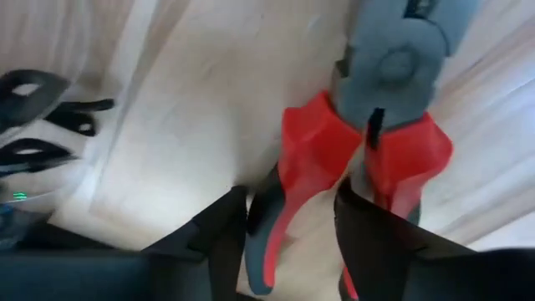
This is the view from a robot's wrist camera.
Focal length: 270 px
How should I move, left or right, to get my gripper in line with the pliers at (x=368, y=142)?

Looks like right.

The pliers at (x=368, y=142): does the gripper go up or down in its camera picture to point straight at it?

It has to go up to point at the pliers at (x=368, y=142).

